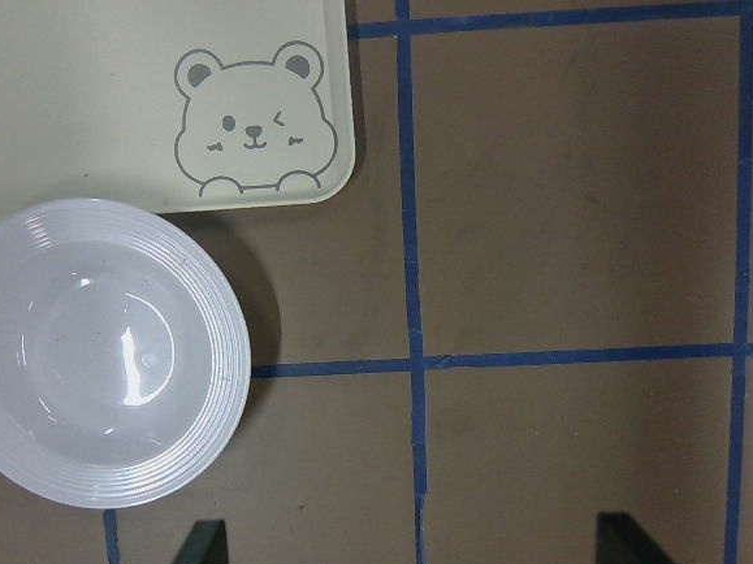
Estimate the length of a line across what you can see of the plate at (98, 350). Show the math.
Actual span: about 22.2 cm
Edge pixels: (96, 200), (96, 507)
Span in pixels = 507 - 200 = 307 px
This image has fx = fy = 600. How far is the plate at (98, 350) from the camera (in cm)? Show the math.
Distance = focal length * actual span / span in pixels = 600 * 22.2 / 307 = 43.4 cm
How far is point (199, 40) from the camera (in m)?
0.417
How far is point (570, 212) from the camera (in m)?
0.430
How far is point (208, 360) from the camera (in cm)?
43.0
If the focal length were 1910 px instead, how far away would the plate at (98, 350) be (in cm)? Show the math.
Distance = focal length * actual span / span in pixels = 1910 * 22.2 / 307 = 138.1 cm
